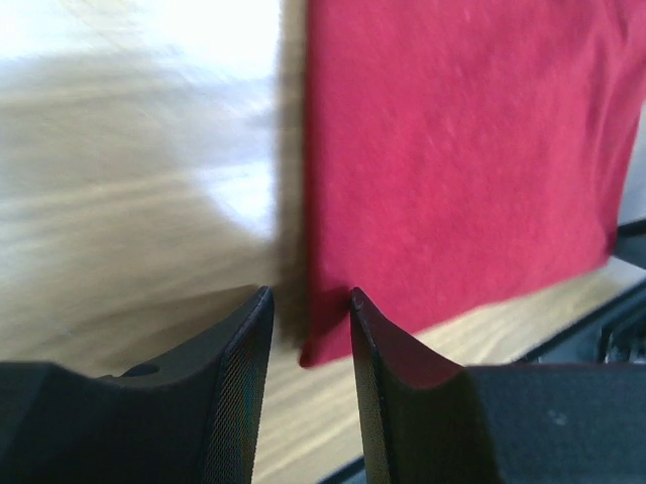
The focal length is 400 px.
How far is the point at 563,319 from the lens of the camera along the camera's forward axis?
0.304 metres

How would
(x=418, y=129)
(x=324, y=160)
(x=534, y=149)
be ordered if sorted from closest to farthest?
(x=324, y=160) < (x=418, y=129) < (x=534, y=149)

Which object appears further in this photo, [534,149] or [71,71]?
[534,149]

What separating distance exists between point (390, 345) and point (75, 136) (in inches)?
3.84

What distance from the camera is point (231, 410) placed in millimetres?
85

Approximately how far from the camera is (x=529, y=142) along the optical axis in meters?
0.209

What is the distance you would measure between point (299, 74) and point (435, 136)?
6.9 centimetres

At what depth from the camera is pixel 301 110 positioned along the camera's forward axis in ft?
0.449

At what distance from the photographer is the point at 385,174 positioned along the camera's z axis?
0.161 meters

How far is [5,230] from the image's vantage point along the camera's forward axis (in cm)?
10.2

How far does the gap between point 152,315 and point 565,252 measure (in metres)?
0.250

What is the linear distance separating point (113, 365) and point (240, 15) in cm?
11.7

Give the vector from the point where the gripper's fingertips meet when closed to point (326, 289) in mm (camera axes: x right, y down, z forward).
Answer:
(7, -1, 10)

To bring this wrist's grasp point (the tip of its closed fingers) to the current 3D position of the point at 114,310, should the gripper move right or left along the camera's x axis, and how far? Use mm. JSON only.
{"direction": "left", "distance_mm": 60}

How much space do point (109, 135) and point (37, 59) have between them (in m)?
0.022

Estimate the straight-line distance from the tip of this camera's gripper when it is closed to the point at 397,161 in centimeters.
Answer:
6.6

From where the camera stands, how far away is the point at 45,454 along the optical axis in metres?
0.035

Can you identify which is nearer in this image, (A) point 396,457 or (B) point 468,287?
(A) point 396,457

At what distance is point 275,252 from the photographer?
0.485 feet

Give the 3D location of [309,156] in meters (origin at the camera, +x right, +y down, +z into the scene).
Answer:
(-0.006, -0.033, 0.143)

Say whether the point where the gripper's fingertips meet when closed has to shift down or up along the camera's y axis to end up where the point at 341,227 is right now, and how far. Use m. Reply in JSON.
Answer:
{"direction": "up", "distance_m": 0.026}

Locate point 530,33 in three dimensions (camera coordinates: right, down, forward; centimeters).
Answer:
(9.7, -10.1, 18.5)

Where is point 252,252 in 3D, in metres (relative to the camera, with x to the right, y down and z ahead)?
(-0.026, 0.002, 0.143)

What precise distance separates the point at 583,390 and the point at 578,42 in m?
0.238

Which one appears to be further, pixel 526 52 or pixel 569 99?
pixel 569 99

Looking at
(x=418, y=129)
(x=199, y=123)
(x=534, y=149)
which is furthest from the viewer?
(x=534, y=149)

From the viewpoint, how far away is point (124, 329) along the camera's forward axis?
0.413 ft
